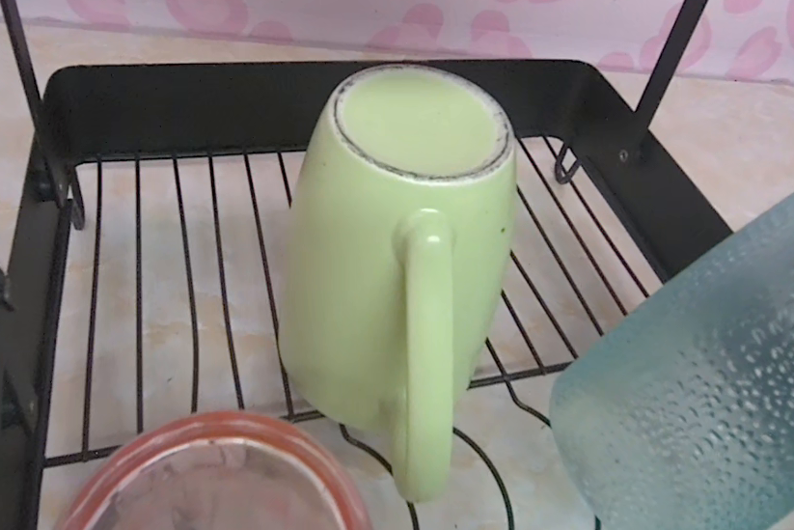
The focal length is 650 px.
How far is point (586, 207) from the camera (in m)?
0.377
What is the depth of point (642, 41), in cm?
53.9
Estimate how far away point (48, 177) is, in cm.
25.4
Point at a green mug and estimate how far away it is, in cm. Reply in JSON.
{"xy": [403, 207], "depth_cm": 18.1}
